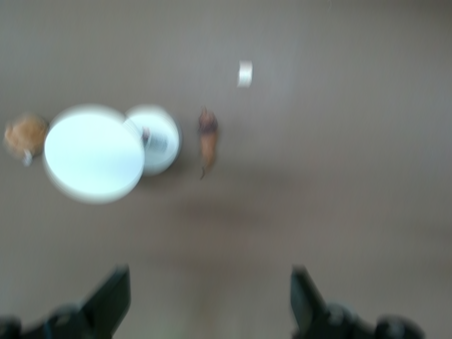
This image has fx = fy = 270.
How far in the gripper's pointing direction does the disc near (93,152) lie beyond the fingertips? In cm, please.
18.2 centimeters.
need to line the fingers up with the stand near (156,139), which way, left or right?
Left.
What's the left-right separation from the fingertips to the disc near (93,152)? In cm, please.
Left: 15.8 centimeters.
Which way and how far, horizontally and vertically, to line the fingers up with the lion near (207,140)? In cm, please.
Left: 2.7 centimeters and up: 9.0 centimeters.
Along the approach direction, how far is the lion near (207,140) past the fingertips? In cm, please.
34.3 centimeters.
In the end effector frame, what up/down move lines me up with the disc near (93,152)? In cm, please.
Up: 7.1 centimeters.
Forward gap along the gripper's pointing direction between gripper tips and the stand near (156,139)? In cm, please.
37.2 centimeters.
